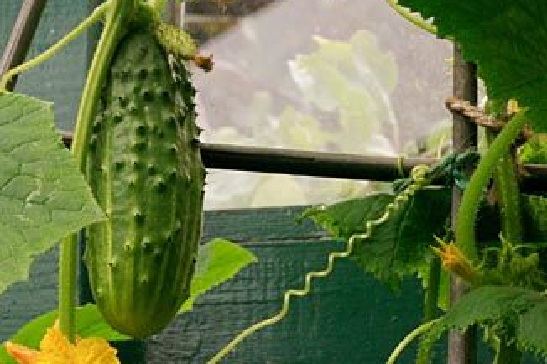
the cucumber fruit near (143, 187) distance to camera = 97.8 centimeters.
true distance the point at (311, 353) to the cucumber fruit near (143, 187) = 38.6 centimeters.
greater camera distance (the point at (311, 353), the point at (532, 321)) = The point at (311, 353).
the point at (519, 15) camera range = 96.2 centimeters.
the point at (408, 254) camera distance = 106.2 centimeters.
